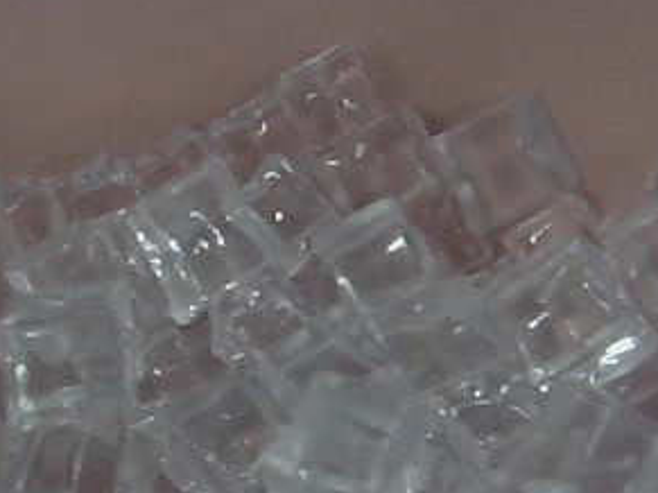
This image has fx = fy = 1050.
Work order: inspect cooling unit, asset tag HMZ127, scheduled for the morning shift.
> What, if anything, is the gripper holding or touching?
No gripper is visible in the photo, so nothing can be seen being held or touched.
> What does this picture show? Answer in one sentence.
It shows a heap of clear, shiny cubes that look like ice, in front of a plain pinkish-brown background.
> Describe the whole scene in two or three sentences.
Many transparent, ice-like cubes are piled together and fill most of the view, with bright glints on their edges and faces. Behind them, at the top, is a plain, dim pinkish-brown background.
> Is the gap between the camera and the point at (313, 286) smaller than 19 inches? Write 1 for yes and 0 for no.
1
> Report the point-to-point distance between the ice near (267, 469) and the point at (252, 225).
Approx. 2.3 inches
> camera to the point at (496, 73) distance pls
Approx. 9.5 inches
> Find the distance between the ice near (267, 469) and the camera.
Approx. 7.1 inches
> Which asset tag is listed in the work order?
HMZ127
